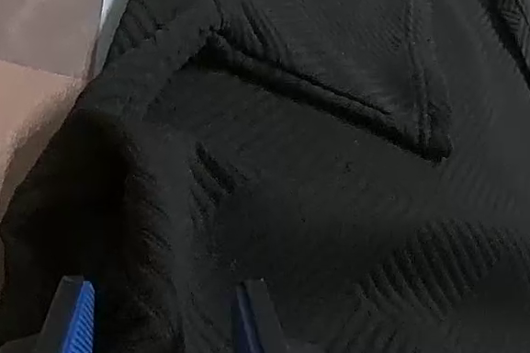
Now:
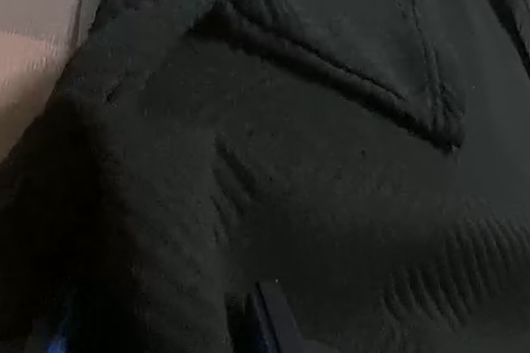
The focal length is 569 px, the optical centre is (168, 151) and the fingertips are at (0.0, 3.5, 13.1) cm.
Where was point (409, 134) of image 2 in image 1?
[397, 148]
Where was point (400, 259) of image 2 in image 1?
[384, 263]
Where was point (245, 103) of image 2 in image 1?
[238, 124]
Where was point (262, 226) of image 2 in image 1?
[250, 234]
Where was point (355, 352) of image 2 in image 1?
[339, 349]
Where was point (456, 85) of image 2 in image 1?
[443, 101]
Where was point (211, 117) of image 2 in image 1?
[206, 138]
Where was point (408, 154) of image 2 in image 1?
[395, 166]
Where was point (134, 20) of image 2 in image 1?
[137, 57]
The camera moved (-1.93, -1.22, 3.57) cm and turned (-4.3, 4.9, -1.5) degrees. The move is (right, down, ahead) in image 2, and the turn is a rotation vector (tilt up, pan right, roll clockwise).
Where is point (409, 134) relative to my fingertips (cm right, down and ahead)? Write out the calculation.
Match in image 1: (397, 148)
Lens distortion: large, but it has little effect on this depth
Without the rotation = (397, 148) rotated by (4.3, -4.9, 1.5) degrees = (343, 111)
Parallax in x = 343 - 409 = -66 px
Pixels from centre = 343 - 168 = 175 px
Depth = (focal length × move right - pixels from centre × move ahead) / parallax = (569 × (-1.93) - 175 × 3.57) / (-66) = (-1098.17 - 624.75) / (-66) = -1722.92 / (-66) = 26.1 cm
Right of the camera ≈ 11.8 cm
Down from the camera ≈ -0.8 cm
From the fingertips = (right, down, depth) - fingertips = (11.8, -0.8, 26.1) - (0.0, 3.5, 13.1) = (11.8, -4.3, 13.0) cm
Would the fingertips close on that exact spot? no
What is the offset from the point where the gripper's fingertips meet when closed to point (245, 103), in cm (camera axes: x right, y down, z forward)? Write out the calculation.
Match in image 1: (238, 124)
Lens distortion: small
Without the rotation = (238, 124) rotated by (4.3, -4.9, 1.5) degrees = (191, 82)
Parallax in x = 191 - 245 = -54 px
Pixels from centre = 191 - 168 = 23 px
Depth = (focal length × move right - pixels from centre × move ahead) / parallax = (569 × (-1.93) - 23 × 3.57) / (-54) = (-1098.17 - 82.11) / (-54) = -1180.28 / (-54) = 21.9 cm
Right of the camera = (x - centre x) × depth / focal length = (245 - 168) × 21.9 / 569 = 3.0 cm
Down from the camera = (y - centre y) × depth / focal length = (103 - 151) × 21.9 / 569 = -1.8 cm
From the fingertips = (right, down, depth) - fingertips = (3.0, -1.8, 21.9) - (0.0, 3.5, 13.1) = (3.0, -5.3, 8.8) cm
Would the fingertips close on that exact spot? no
